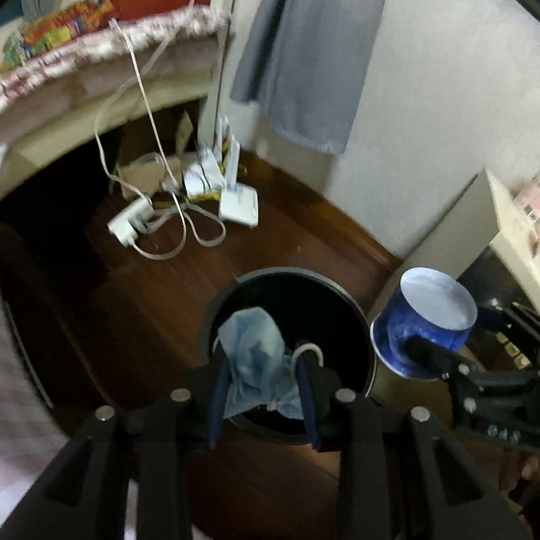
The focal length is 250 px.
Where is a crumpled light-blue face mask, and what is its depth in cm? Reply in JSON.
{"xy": [254, 349], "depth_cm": 10.7}
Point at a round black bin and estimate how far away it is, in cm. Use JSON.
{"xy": [285, 273], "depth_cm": 36.6}
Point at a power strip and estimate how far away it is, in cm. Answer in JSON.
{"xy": [130, 224], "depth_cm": 59.7}
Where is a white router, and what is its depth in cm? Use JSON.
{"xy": [240, 204], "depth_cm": 70.5}
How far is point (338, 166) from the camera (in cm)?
62.7
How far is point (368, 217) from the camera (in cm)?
66.9
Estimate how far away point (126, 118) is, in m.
0.489
